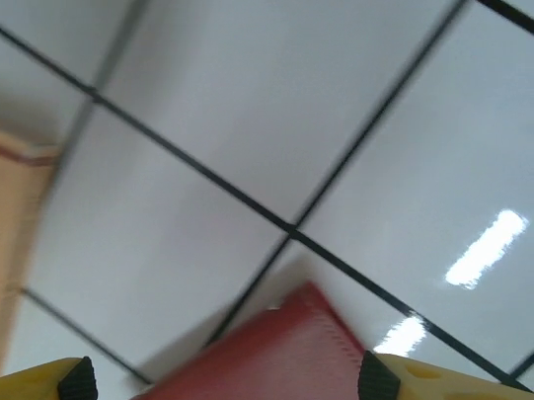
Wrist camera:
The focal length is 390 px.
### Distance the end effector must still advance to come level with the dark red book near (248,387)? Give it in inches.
1.9 inches

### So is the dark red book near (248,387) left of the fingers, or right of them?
right

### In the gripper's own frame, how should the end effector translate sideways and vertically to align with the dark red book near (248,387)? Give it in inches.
0.4 inches to the right, then 2.2 inches down

